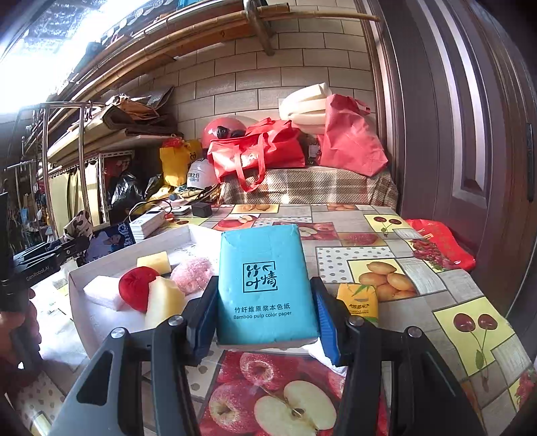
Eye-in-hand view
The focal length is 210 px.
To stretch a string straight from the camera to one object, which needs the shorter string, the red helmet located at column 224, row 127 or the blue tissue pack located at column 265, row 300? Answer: The blue tissue pack.
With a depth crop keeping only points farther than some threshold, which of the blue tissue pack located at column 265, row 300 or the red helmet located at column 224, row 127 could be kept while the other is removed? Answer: The red helmet.
